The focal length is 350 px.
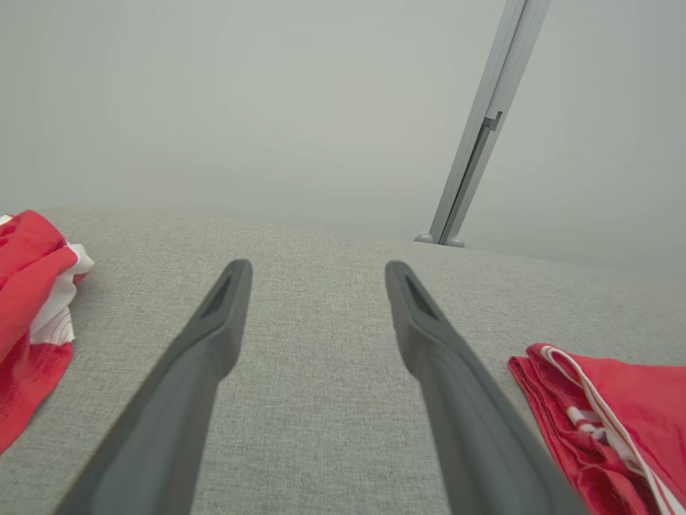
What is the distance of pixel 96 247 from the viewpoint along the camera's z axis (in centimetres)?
31.9

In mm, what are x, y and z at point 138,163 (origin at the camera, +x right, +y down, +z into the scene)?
(-401, -184, 658)

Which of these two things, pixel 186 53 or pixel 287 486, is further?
pixel 186 53

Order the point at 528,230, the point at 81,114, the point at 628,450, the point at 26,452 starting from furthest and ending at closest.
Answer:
the point at 528,230 → the point at 81,114 → the point at 628,450 → the point at 26,452

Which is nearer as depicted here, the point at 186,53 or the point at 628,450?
the point at 628,450

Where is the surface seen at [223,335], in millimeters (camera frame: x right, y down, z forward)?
(-26, 17, 77)

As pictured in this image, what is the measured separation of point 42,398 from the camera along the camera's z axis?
0.184 metres

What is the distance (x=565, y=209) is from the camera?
72.5 centimetres

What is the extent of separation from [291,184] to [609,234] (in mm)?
680

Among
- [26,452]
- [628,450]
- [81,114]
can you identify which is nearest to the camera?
[26,452]

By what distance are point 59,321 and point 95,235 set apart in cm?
14.8

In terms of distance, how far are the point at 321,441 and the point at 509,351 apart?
0.167 metres

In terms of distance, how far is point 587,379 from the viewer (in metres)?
0.216

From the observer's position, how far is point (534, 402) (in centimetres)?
23.8

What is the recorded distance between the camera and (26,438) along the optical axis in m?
0.170

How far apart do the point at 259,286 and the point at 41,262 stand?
152 mm

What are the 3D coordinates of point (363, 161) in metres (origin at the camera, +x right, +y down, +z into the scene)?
(0.038, -0.184, 0.663)

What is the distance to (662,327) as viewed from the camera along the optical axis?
13.84 inches

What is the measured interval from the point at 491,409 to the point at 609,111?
2.525ft

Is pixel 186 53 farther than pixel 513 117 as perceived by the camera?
No

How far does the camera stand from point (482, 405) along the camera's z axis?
0.065m

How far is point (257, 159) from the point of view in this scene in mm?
658

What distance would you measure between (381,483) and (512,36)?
659 mm
